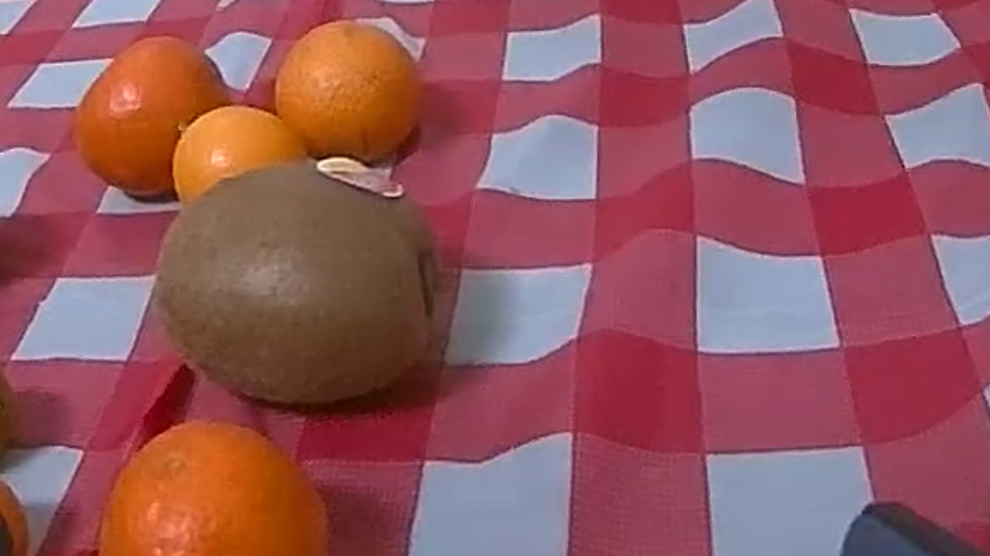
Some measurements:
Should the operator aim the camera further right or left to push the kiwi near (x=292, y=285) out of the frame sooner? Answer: right
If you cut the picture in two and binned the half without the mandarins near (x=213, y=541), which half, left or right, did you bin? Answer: right
